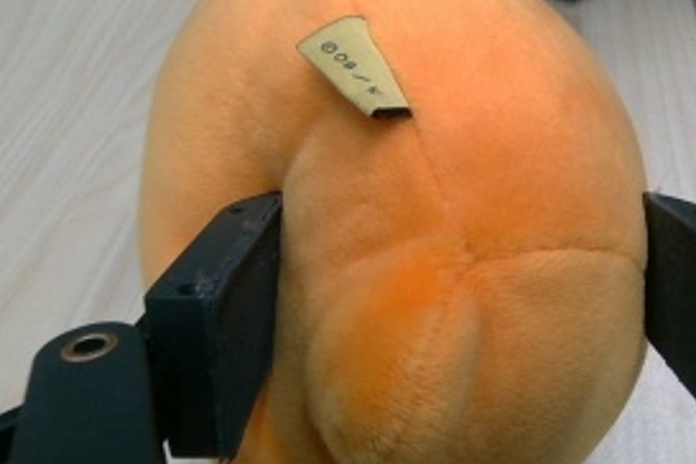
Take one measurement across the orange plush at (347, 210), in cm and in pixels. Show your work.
Physical span ≈ 8.1 cm
Opposite edges: (144, 210), (641, 210)
Apparent span = 641 − 144 = 497 px
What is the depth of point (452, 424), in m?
0.069
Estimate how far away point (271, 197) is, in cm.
8.5
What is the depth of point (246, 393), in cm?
7.4
